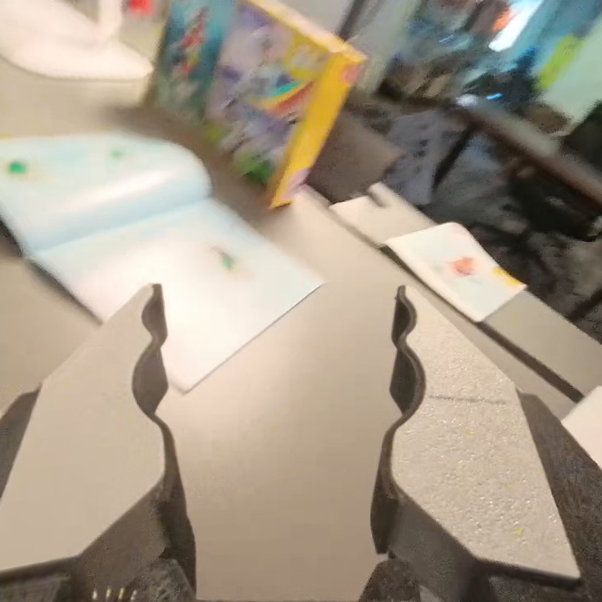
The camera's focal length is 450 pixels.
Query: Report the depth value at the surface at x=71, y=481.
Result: About 7 cm.
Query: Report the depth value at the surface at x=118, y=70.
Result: About 53 cm.
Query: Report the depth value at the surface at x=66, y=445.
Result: About 8 cm.
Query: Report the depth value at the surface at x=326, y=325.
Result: About 34 cm.
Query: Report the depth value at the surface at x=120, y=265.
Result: About 28 cm.
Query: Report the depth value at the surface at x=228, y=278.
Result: About 33 cm.
